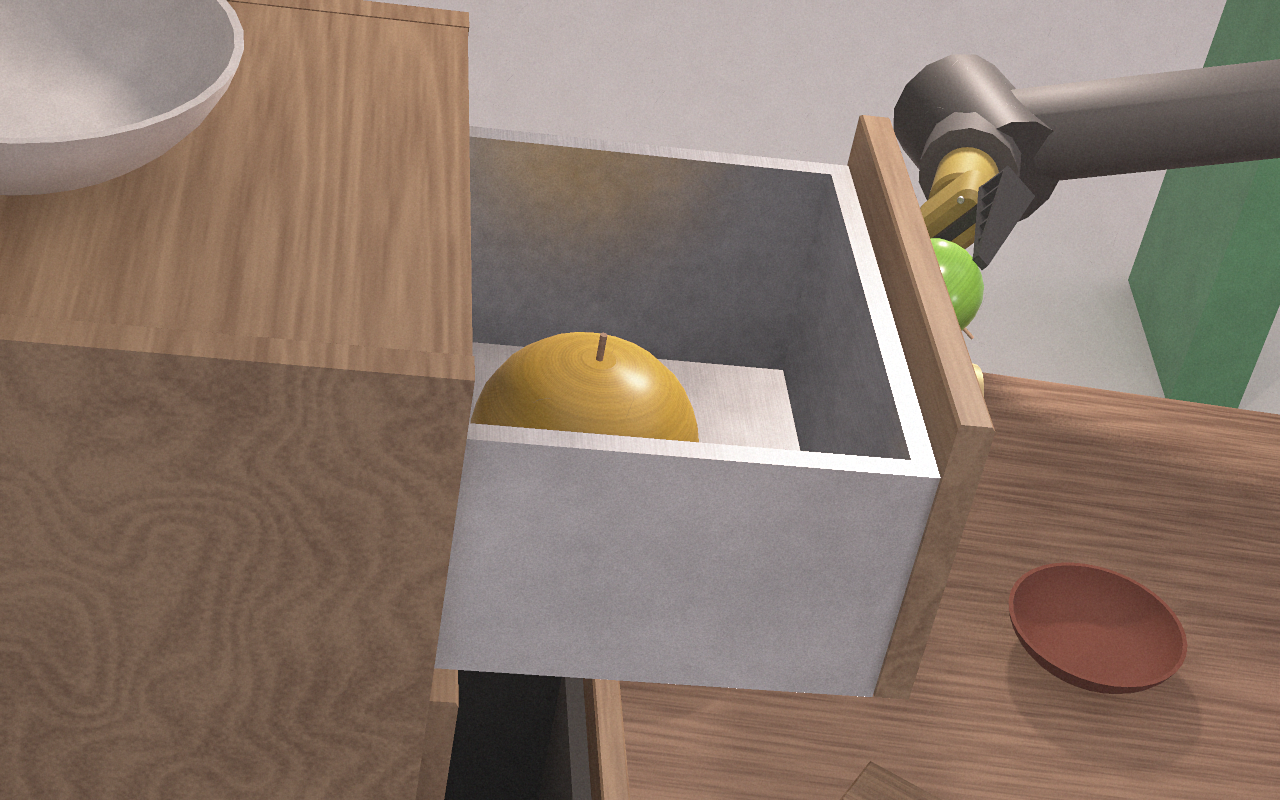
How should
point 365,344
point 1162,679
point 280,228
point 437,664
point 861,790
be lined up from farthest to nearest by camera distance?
point 1162,679 → point 861,790 → point 437,664 → point 280,228 → point 365,344

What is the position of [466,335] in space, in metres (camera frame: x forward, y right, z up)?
(0.624, -0.051, 0.019)

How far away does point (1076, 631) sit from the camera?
140.4cm

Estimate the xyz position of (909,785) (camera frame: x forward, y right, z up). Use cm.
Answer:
(121.8, 15.5, -22.2)

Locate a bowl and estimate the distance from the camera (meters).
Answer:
(1096,628), 1.410 meters

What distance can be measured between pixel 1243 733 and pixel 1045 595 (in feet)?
0.51

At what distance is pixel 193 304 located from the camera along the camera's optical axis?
0.61 m

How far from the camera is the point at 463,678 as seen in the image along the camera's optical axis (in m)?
0.96

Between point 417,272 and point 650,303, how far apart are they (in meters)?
0.21

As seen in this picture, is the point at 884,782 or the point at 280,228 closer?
the point at 280,228

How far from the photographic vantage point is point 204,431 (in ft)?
2.00

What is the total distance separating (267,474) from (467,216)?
11.2 cm

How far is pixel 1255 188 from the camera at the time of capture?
2.67 metres

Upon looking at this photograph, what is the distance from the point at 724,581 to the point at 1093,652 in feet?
2.50

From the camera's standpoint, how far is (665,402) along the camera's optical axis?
2.361 feet

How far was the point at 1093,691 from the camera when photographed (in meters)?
1.35

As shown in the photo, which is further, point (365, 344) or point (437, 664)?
point (437, 664)

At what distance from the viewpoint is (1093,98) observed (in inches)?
59.26
